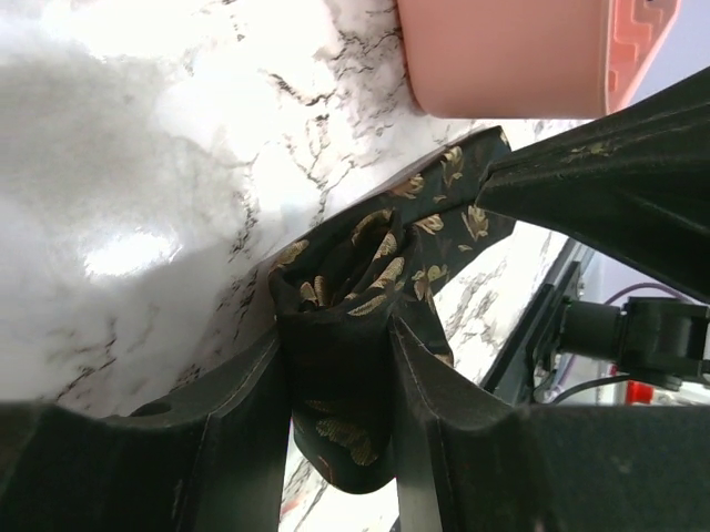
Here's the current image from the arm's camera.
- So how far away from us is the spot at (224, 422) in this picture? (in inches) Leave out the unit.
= 2.7
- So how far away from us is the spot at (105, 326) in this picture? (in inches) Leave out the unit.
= 4.3
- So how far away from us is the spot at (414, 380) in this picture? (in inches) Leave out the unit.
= 3.5
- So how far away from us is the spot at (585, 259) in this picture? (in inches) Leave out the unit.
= 24.3
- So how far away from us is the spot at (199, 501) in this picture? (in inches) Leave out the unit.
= 2.4
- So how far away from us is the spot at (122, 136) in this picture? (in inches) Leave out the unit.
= 4.2
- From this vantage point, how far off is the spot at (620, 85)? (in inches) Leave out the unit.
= 8.1
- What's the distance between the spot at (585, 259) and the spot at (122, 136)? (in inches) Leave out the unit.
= 25.1
